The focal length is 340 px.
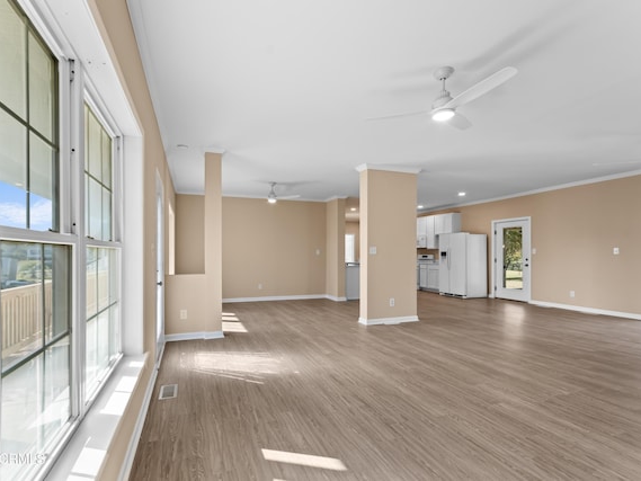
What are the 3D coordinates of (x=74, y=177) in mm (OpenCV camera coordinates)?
(-965, -248, 1295)

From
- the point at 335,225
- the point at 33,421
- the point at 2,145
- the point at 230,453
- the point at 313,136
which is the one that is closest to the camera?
the point at 2,145

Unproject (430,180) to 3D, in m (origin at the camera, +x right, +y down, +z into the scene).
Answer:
(2.12, -1.16, 6.72)

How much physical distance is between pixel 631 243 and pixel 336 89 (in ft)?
20.8

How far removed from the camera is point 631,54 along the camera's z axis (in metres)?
2.48

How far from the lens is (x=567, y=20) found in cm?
211

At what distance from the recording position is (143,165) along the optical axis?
2.30m

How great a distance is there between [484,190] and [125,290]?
766 centimetres

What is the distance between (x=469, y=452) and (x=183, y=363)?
281 cm

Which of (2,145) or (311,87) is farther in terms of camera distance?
(311,87)

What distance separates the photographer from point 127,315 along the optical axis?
220 centimetres

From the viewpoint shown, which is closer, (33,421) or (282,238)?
(33,421)

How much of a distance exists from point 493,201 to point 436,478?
8196 millimetres

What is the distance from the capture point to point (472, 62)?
2529mm

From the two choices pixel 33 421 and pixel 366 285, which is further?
pixel 366 285

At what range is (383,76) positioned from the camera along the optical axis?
2.70 metres

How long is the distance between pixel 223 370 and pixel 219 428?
3.84 ft

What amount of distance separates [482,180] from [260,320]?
4.95 metres

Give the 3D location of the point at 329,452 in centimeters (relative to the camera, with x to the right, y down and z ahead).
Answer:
(5, 127, 206)

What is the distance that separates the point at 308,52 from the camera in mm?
2371

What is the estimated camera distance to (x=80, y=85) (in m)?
1.35

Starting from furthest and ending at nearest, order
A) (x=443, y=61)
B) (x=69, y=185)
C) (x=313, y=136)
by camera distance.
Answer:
(x=313, y=136)
(x=443, y=61)
(x=69, y=185)

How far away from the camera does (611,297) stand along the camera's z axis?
6484 millimetres
